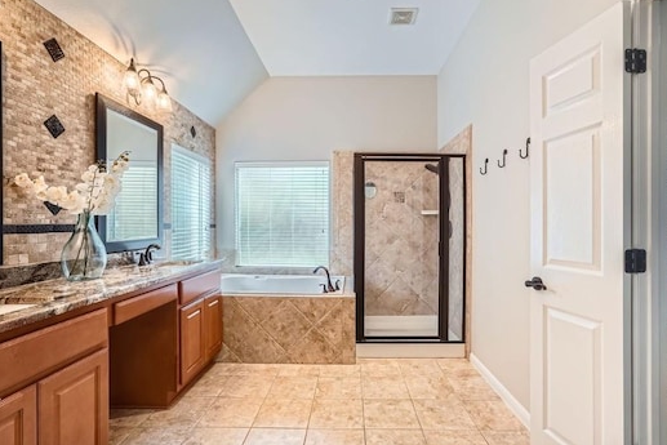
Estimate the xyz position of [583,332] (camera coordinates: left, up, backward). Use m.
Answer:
(-1.07, -0.47, -1.45)

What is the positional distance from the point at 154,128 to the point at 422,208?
112 inches

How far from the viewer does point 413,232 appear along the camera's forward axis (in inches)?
164

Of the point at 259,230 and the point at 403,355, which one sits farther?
the point at 259,230

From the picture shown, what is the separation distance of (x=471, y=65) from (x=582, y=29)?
1661 millimetres

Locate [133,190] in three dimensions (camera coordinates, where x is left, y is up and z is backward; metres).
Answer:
(1.54, 0.25, -2.77)

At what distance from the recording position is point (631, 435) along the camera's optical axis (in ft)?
4.21

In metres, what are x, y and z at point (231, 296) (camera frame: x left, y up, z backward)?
(0.89, -0.65, -3.11)

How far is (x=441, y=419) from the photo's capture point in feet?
7.07

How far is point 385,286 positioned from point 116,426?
2.83 meters

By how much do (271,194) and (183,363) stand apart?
7.81ft

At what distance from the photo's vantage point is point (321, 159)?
431 cm

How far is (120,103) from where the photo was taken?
2600 millimetres

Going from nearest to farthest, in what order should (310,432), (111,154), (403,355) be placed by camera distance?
(310,432) < (111,154) < (403,355)

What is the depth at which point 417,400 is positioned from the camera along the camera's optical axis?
94.3 inches

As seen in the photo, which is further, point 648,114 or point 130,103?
point 130,103

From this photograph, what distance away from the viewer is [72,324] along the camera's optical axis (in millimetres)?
1466

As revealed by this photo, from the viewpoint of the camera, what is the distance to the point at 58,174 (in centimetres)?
207

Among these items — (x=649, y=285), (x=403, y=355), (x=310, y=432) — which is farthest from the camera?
(x=403, y=355)

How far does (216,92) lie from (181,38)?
1002 mm

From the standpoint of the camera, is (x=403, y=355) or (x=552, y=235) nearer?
(x=552, y=235)

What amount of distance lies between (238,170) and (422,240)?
241 cm

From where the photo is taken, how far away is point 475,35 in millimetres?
2924
